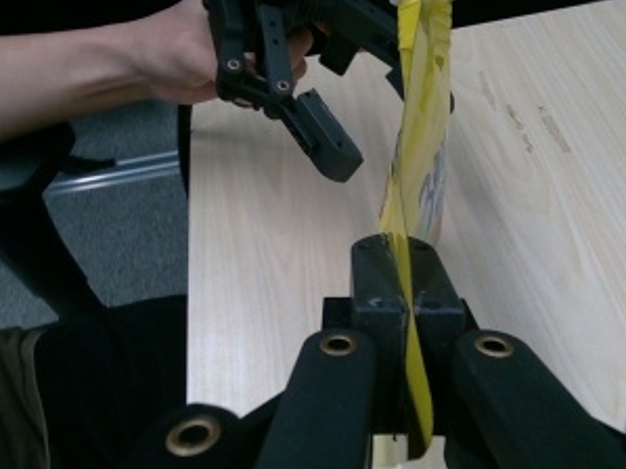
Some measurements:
Say the depth of the spot at (616, 147).
A: 32.3 centimetres
B: 16.1 centimetres
A
Check which of the spot at (260, 124) and the spot at (338, 319) is farther from the camera.
A: the spot at (338, 319)
B: the spot at (260, 124)
B
please estimate depth for the spot at (55, 218)
A: 123.2 centimetres
B: 51.9 centimetres
C: 33.7 centimetres
D: 80.0 centimetres
A
For this image, determine the depth of the spot at (17, 264).
A: 49.7 centimetres
B: 161.4 centimetres
C: 290.9 centimetres
D: 89.5 centimetres
A
What's the distance to the spot at (176, 369) from the camera position?
A: 39.3 centimetres
B: 58.6 centimetres
A
Looking at this photo, what's the depth of the spot at (570, 273)?
A: 18.5 centimetres
B: 28.0 centimetres
B
